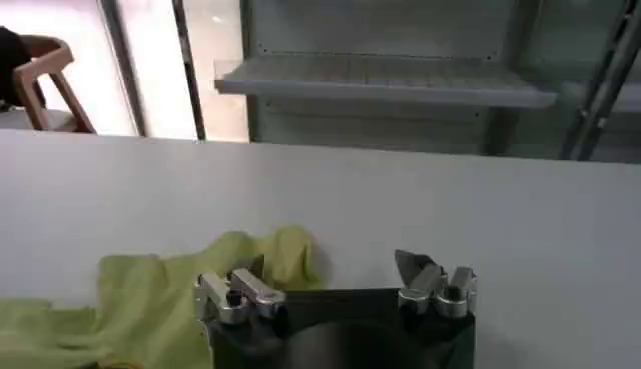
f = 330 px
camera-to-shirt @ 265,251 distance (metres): 0.243
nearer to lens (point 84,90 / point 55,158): point 55,158
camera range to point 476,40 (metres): 1.127
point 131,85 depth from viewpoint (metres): 1.606
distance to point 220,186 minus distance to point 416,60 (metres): -0.798
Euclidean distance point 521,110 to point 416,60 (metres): 0.376
